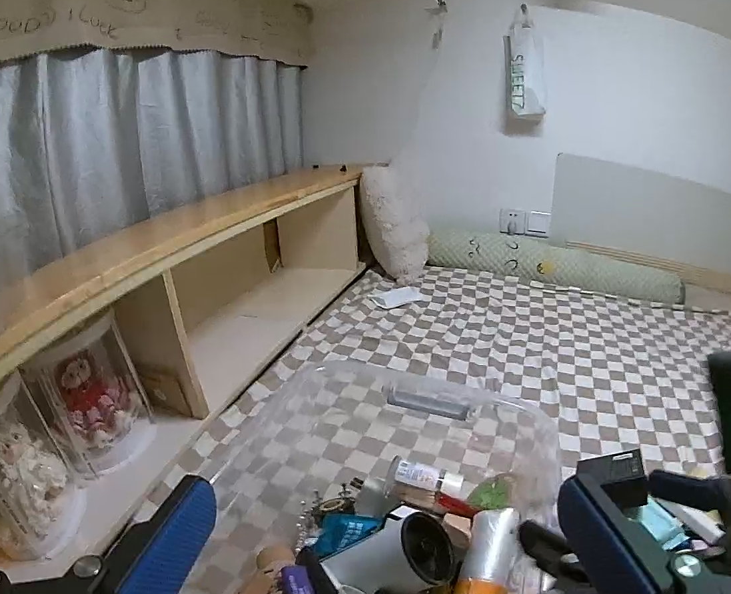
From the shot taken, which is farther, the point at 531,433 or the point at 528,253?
the point at 528,253

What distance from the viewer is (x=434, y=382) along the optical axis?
0.414m

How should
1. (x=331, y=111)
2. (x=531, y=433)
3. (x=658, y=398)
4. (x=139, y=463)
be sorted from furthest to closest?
1. (x=331, y=111)
2. (x=658, y=398)
3. (x=139, y=463)
4. (x=531, y=433)

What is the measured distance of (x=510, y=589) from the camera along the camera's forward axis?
254mm

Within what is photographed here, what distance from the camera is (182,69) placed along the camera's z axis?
81.8cm

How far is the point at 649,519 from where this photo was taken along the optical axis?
0.378 metres

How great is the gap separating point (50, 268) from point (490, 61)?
129.5 centimetres

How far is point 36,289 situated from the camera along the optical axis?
0.403 meters

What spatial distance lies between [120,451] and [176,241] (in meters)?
0.320

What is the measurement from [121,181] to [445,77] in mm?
1015

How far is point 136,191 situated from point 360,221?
0.628m

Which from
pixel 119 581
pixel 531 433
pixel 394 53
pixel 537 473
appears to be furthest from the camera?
pixel 394 53

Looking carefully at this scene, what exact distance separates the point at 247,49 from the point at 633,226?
132.7cm

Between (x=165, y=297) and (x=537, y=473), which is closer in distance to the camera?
(x=537, y=473)

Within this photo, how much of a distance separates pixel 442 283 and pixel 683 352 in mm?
707

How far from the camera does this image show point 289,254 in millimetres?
1238

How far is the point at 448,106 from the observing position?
1.241m

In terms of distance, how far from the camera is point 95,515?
40.6cm

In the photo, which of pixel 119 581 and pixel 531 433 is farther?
pixel 531 433

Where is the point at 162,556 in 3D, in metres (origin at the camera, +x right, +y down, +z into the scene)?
(-0.050, 0.059, 0.074)

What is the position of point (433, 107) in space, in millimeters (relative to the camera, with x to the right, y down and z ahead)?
(217, -643, 1257)

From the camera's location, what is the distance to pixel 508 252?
48.95 inches

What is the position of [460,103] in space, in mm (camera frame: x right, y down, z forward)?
(299, -649, 1224)
